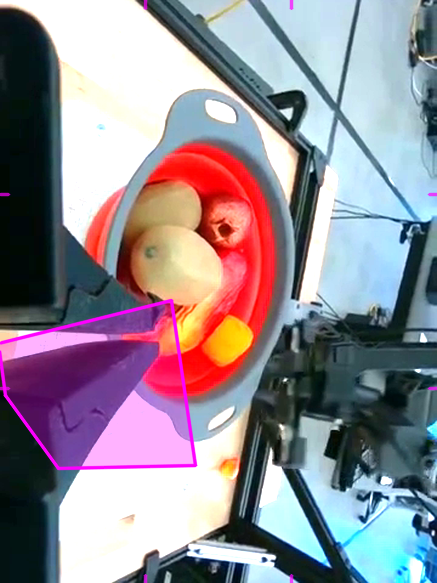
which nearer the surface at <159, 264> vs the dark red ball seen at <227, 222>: The surface at <159, 264>.
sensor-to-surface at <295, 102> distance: 0.68 m.
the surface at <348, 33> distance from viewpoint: 2.63 m.
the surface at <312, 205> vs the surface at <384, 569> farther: The surface at <384, 569>.
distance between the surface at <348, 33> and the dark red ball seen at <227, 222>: 3.00 m.
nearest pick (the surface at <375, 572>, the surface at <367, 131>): The surface at <367, 131>.
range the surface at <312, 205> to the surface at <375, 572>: 4.76 m.
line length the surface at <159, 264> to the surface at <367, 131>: 3.31 m.
